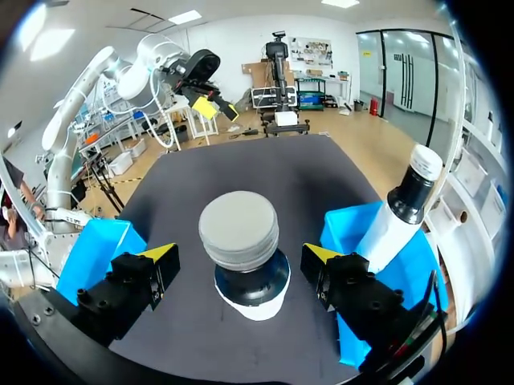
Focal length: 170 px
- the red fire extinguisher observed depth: 2.80m
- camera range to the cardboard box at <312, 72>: 3.14m
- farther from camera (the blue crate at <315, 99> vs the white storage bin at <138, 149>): the blue crate
